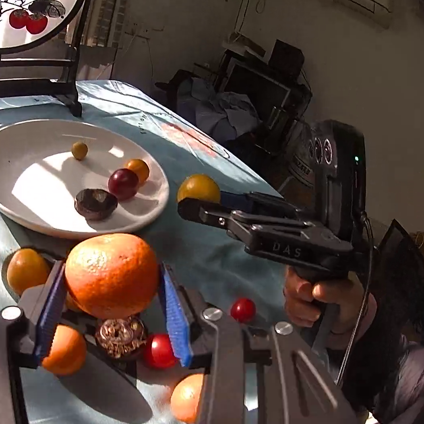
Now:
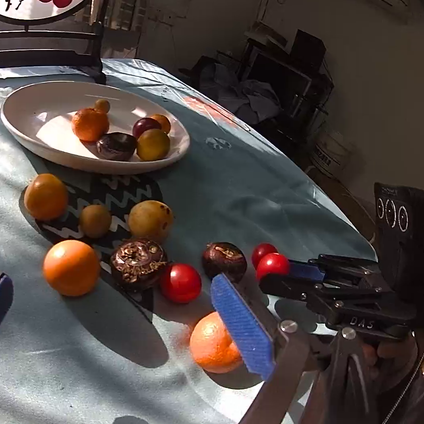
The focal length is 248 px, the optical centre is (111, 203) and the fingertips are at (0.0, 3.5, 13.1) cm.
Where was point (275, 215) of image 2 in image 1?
[254, 260]
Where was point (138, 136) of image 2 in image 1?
[115, 191]
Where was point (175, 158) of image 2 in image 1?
[154, 213]
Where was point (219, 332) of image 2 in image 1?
[195, 397]
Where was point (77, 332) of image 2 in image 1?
[72, 402]
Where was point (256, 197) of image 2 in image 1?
[235, 243]
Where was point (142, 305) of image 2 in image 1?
[126, 372]
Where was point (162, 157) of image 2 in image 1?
[140, 212]
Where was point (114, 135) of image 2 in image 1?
[92, 192]
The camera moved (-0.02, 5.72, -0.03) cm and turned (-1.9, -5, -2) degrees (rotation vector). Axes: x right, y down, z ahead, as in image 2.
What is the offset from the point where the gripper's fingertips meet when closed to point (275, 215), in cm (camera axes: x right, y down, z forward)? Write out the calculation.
In image 1: (254, 260)
Lens distortion: too large to triangulate
Estimated depth ≈ 26.6 cm
Right of the camera ≈ 20.9 cm
Down from the camera ≈ 1.5 cm
From the fingertips = (right, down, depth) - fingertips = (20.9, 1.5, 26.6) - (0.0, 3.5, 13.1) = (20.9, -2.0, 13.5) cm
Between the fingers? no
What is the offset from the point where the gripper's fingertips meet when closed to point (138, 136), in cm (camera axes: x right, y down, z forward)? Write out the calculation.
In image 1: (115, 191)
Lens distortion: small
Without the rotation = (115, 191) rotated by (1.9, 5, 2) degrees = (137, 183)
Shift in y = 183 - 136 = 47 px
Pixels from centre = 183 - 203 = -20 px
Depth = (focal length × move down - pixels from centre × move ahead) / shift = (248 × 5.72 - (-20) × (-0.03)) / 47 = (1418.56 - 0.6) / 47 = 1417.96 / 47 = 30.2 cm
Right of the camera ≈ 3.4 cm
Down from the camera ≈ -8.5 cm
From the fingertips = (right, down, depth) - fingertips = (3.4, -8.5, 30.2) - (0.0, 3.5, 13.1) = (3.4, -12.0, 17.1) cm
Between the fingers? no
